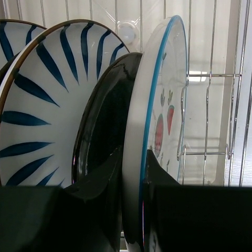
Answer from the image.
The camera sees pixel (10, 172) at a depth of 13.3 cm.
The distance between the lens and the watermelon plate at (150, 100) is 10.0 cm.
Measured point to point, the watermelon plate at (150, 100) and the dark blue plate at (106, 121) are 4.6 cm apart.
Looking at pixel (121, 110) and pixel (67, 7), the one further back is pixel (67, 7).
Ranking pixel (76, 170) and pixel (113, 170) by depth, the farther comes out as pixel (76, 170).
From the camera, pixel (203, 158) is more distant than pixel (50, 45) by 17.0 cm.
